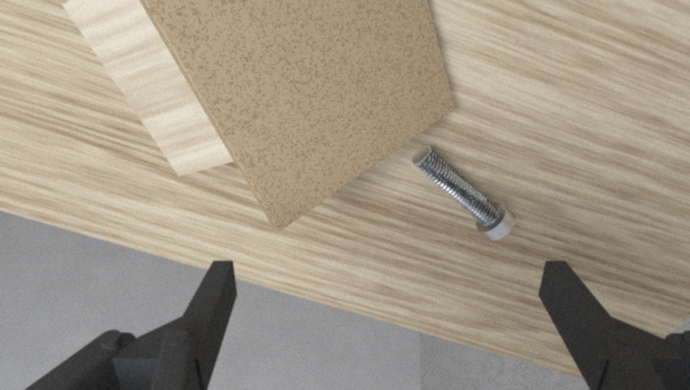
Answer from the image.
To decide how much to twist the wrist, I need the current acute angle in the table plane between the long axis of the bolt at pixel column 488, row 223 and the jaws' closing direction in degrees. about 42°
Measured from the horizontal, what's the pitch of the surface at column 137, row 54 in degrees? about 0°
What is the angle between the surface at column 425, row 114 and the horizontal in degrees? about 39°
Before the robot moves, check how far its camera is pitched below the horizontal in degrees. about 52°
